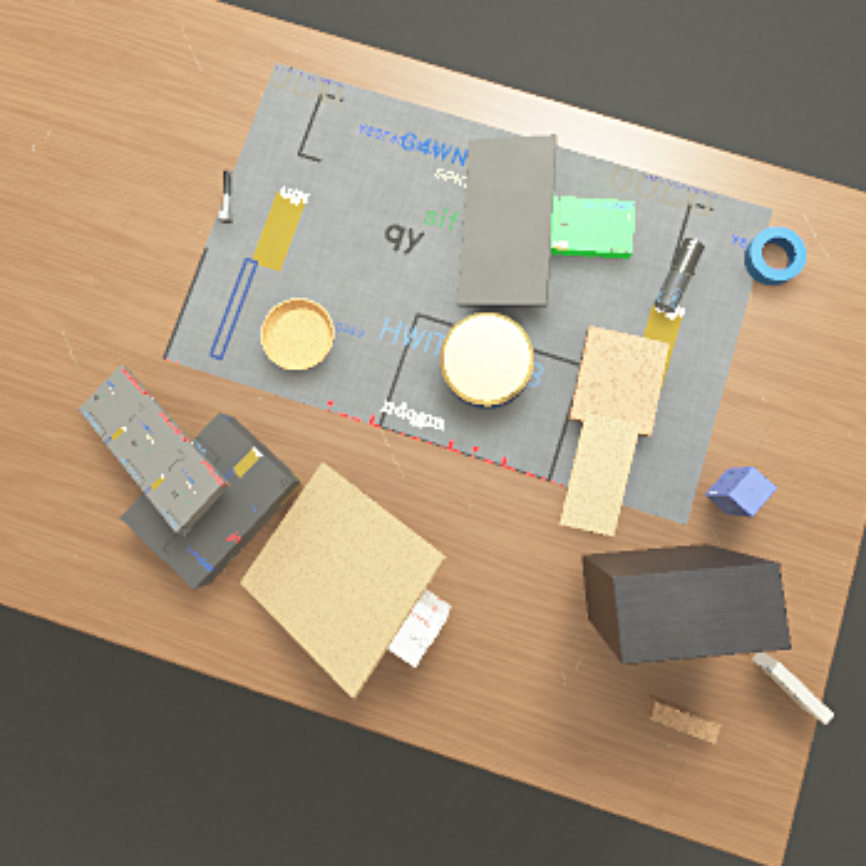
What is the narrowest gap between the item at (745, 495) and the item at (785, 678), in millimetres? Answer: Around 122 mm.
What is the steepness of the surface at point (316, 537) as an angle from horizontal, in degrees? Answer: Around 29°.
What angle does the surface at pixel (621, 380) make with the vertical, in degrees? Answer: Around 90°.
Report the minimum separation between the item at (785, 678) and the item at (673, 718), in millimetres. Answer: Around 61 mm.
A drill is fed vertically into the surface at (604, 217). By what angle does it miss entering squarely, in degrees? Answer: Around 0°.
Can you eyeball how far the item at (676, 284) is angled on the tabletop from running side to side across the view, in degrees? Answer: Around 64°.
